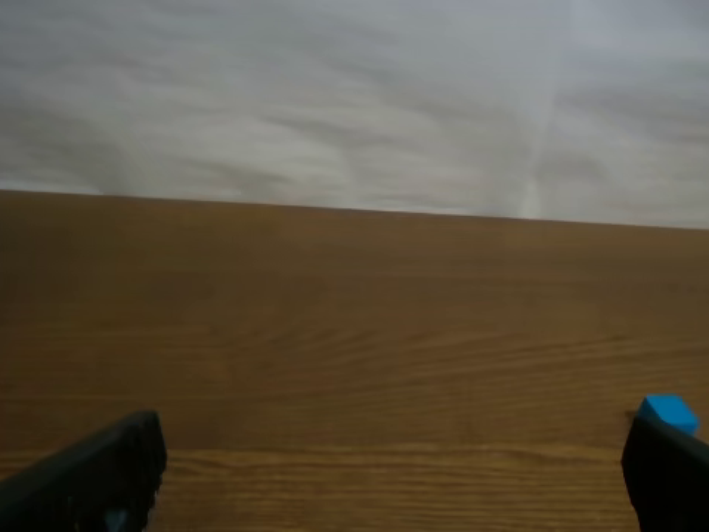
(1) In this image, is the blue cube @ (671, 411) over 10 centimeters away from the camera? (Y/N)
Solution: Y
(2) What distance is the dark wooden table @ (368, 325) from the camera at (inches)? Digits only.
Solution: 16.5
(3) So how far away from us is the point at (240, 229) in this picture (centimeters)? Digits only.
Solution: 56.2
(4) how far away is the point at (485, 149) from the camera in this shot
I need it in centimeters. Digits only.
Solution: 60.3
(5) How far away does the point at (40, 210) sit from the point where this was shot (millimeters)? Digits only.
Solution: 566
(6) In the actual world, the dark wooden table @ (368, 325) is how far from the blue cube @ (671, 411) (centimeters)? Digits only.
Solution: 23.7
